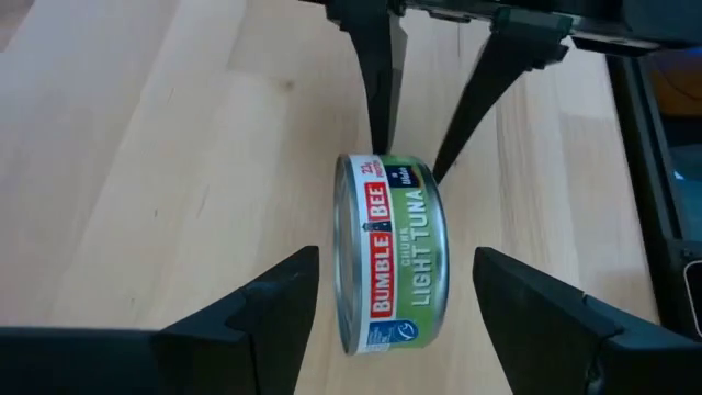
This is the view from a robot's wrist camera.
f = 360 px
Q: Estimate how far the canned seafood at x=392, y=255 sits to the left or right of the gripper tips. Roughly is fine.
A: Around 3 millimetres to the right.
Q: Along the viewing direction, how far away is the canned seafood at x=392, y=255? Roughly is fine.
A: Maybe 124 millimetres.
